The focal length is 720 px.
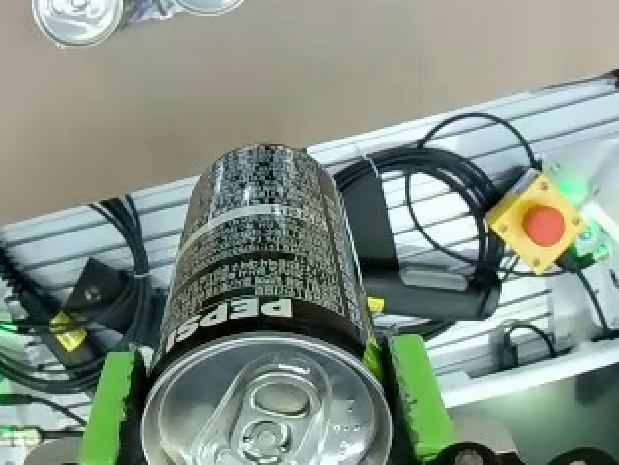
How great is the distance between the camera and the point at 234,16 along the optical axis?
1.638 ft

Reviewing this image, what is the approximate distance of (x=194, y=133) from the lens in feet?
1.741

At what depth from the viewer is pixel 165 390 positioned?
0.425 feet

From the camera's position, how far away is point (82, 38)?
1.223ft

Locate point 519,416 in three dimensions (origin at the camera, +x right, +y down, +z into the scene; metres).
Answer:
(0.242, 0.209, 0.780)

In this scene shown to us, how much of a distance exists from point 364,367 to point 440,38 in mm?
438

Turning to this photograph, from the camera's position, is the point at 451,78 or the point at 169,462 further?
the point at 451,78

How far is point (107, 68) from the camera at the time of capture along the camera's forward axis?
503 millimetres

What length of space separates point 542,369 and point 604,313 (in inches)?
3.69

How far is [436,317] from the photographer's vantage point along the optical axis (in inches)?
28.96

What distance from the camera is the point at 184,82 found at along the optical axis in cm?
51.5

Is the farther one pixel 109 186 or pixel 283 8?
pixel 109 186

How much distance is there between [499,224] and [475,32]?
22.5 cm

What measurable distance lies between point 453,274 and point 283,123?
11.50 inches

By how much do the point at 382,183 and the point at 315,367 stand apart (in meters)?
0.582

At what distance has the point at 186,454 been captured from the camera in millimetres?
135

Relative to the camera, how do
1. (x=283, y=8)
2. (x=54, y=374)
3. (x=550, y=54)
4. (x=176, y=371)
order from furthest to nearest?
(x=54, y=374) > (x=550, y=54) > (x=283, y=8) > (x=176, y=371)

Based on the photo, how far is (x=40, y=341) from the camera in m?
0.728

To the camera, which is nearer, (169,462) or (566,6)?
(169,462)

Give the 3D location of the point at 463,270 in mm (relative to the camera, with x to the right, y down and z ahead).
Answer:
(169, 42, 771)

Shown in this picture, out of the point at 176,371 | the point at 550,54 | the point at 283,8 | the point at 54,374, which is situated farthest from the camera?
the point at 54,374

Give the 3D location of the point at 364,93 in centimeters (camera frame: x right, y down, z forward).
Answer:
(4.3, -10.4, 53.4)
